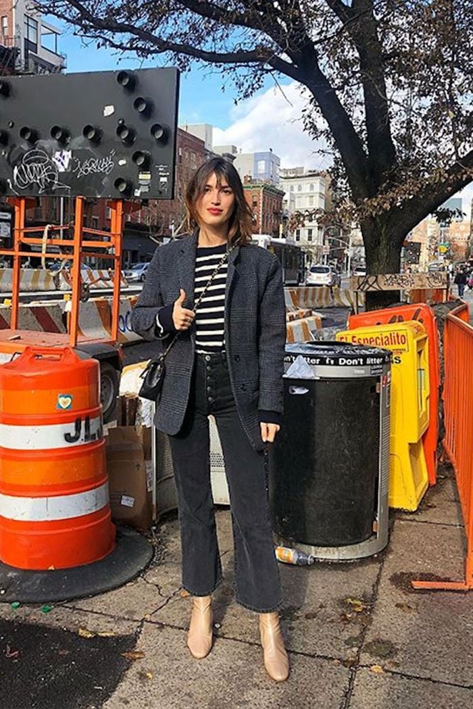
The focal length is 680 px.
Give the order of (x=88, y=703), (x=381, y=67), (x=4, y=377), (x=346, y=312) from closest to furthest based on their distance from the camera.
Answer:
(x=88, y=703) < (x=4, y=377) < (x=381, y=67) < (x=346, y=312)

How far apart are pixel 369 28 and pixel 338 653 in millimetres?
6361

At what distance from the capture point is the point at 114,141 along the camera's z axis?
17.2ft

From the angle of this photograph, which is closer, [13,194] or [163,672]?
[163,672]

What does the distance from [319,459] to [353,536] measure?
18.9 inches

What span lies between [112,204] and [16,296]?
1241 mm

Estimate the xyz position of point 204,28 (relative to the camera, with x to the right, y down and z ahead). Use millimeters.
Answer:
(-363, -3689, 7684)

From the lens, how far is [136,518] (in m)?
4.16

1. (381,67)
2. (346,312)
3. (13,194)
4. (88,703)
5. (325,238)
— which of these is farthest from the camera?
(346,312)

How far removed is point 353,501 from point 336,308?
2250cm

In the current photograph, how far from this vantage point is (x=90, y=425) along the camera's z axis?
11.6 feet

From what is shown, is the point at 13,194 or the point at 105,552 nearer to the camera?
the point at 105,552

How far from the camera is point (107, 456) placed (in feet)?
13.8

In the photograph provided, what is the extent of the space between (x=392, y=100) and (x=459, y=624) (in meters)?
5.79

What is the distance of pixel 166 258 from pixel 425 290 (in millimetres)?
6914

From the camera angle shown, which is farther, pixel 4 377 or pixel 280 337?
pixel 4 377

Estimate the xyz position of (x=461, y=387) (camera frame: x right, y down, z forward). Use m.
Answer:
(1.68, 0.25, 5.09)

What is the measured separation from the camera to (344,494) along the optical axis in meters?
3.69

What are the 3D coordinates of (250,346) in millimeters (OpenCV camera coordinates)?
(56, -31, 2750)

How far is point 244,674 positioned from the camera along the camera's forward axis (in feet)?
8.93

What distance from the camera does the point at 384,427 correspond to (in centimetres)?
383

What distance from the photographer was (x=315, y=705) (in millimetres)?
2535

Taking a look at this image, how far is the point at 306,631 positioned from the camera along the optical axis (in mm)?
3062
